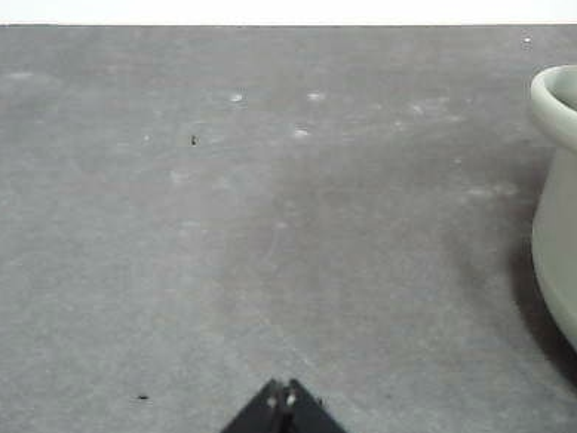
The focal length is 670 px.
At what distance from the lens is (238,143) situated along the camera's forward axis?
1.571 feet

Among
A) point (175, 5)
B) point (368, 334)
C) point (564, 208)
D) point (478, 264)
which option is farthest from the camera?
point (175, 5)

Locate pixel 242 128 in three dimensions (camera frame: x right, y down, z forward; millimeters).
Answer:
(-34, -65, 502)

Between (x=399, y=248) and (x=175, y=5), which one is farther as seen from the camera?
(x=175, y=5)

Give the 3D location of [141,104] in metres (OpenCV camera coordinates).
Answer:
(-0.115, -0.087, 0.535)

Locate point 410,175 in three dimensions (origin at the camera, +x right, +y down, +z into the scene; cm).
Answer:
(7.9, -2.6, 44.1)

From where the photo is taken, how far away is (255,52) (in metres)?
0.647

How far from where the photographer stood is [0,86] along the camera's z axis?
0.564 m

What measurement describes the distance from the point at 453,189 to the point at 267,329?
0.177 metres

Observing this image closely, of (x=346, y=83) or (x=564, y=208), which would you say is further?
(x=346, y=83)

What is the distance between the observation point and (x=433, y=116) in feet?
1.717

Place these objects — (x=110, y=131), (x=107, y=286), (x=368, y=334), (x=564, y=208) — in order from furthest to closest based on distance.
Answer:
(x=110, y=131) → (x=107, y=286) → (x=368, y=334) → (x=564, y=208)

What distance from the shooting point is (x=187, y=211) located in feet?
1.307

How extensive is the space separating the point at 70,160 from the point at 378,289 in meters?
0.235

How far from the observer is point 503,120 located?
0.519 m

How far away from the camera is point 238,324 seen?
0.310 m

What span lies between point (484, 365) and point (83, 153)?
30.1 centimetres

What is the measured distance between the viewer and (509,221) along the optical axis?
39.3cm

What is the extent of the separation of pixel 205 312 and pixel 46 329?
0.072 metres

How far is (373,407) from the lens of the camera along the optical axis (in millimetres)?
268

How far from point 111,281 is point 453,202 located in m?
0.208

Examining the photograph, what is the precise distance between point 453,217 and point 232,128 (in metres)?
0.185

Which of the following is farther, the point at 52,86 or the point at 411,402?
the point at 52,86
